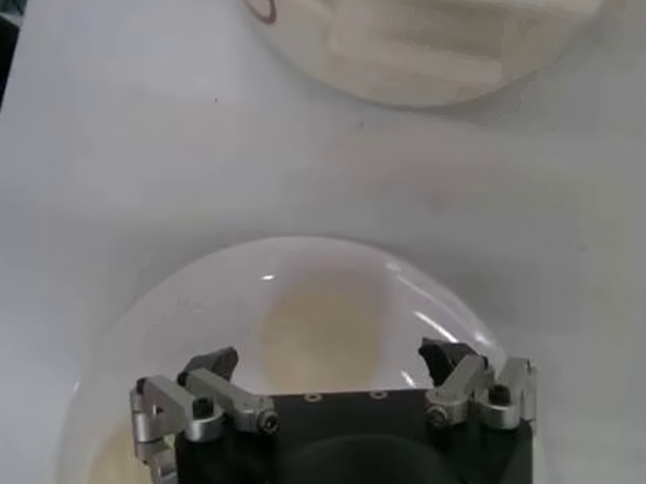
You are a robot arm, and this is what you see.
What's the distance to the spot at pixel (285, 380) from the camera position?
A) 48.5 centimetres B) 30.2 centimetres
B
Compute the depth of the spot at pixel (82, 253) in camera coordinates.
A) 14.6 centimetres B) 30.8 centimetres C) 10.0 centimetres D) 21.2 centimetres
B
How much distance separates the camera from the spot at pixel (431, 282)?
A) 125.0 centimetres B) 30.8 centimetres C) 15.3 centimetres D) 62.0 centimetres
B
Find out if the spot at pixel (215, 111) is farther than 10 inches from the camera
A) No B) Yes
B
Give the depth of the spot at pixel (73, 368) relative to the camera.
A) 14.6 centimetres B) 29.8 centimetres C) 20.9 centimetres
B
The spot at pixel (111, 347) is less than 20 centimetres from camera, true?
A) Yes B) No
B
